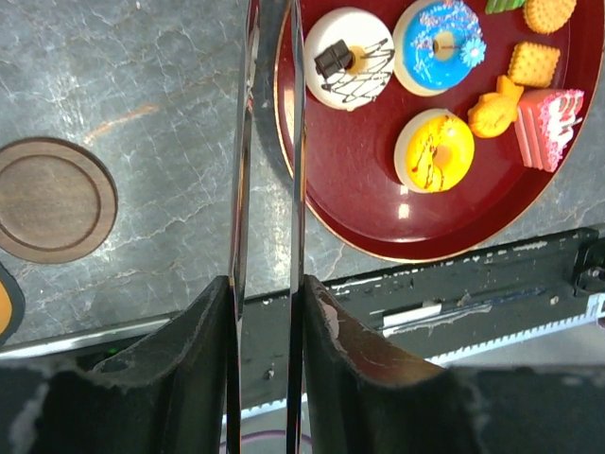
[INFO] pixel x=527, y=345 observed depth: 520 mm.
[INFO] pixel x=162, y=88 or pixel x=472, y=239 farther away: Pixel x=472, y=239.
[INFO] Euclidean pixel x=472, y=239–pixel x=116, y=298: 323 mm.
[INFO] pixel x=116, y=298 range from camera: 315 mm.
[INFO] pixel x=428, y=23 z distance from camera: 296 mm.
